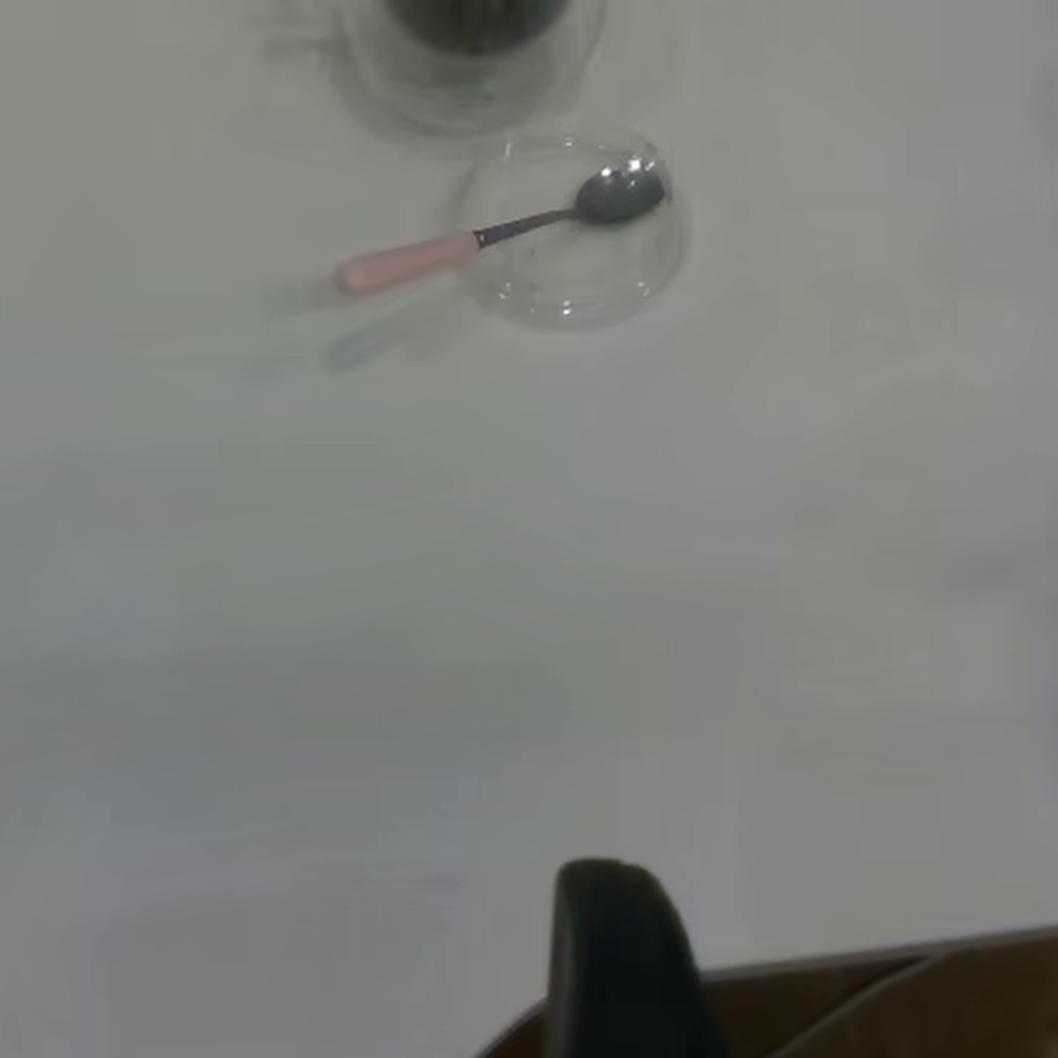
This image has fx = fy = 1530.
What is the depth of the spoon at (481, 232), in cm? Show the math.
Real size: about 13.0 cm
Opposite edges: (337, 273), (663, 182)
Apparent size = sqrt((663 - 337)^2 + (273 - 182)^2) = 338 px
Distance = focal length * real size / apparent size = 1530 * 13.0 / 338 = 58.8 cm
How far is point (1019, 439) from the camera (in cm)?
53.8
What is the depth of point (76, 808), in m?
0.490
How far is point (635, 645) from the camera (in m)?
0.509
